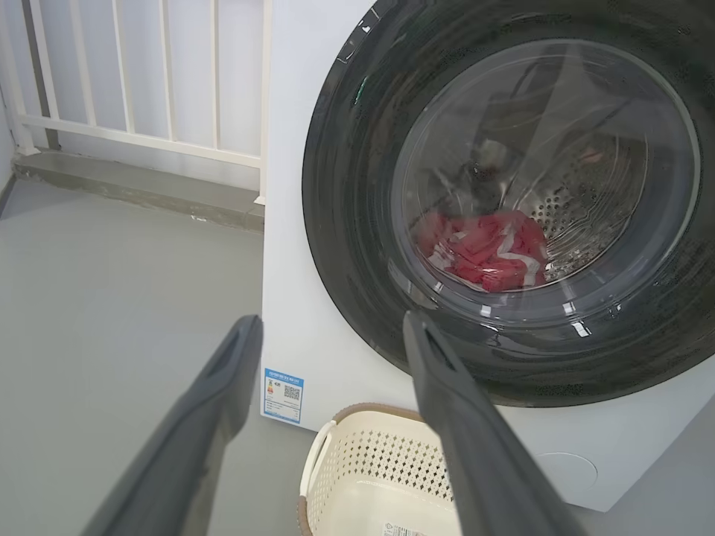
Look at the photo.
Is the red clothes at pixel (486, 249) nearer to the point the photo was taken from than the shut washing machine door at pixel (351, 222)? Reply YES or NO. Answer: NO
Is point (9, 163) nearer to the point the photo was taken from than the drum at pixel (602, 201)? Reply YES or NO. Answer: NO
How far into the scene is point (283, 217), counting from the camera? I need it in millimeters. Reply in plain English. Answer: The camera sees point (283, 217) at a depth of 423 mm.
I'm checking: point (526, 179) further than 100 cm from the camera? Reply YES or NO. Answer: NO
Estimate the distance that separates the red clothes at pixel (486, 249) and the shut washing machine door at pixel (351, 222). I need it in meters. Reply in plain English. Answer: From the red clothes at pixel (486, 249) to the shut washing machine door at pixel (351, 222) it is 0.22 m.
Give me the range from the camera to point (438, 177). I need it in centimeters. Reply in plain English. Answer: The distance between the lens and point (438, 177) is 43 cm.
